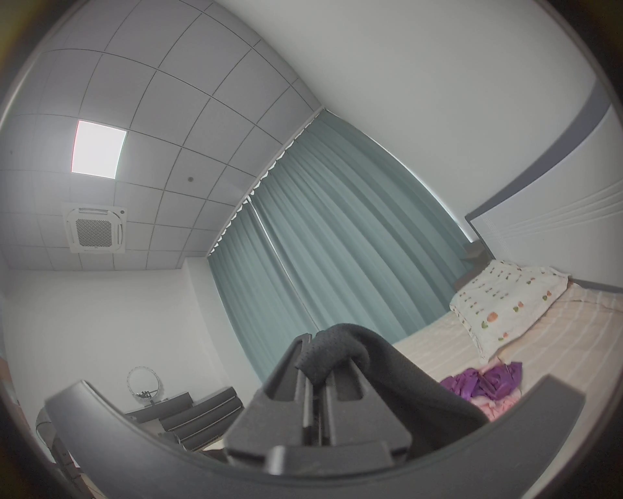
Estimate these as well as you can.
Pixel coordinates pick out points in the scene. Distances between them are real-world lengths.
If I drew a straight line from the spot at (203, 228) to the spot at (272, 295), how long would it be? 163 cm
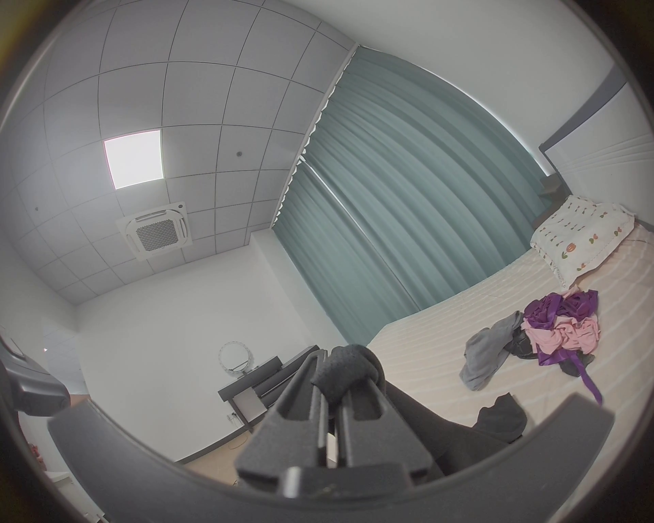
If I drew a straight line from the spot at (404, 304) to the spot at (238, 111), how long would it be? 277 cm
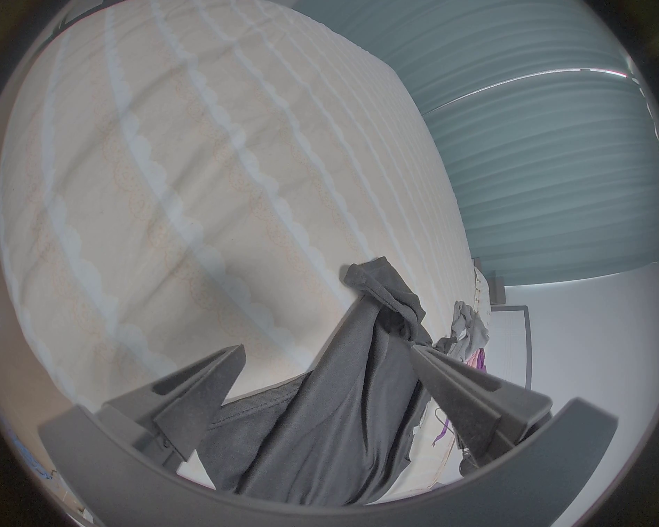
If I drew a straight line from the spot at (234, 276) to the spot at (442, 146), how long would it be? 157 cm
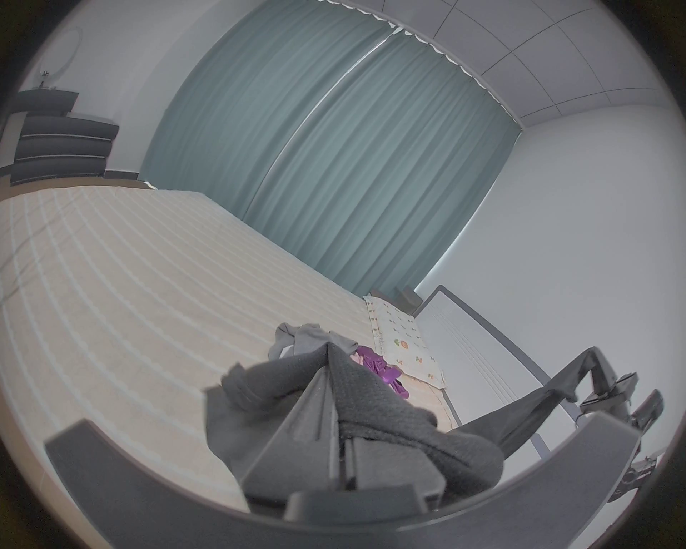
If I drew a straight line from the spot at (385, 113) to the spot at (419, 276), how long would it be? 151 cm
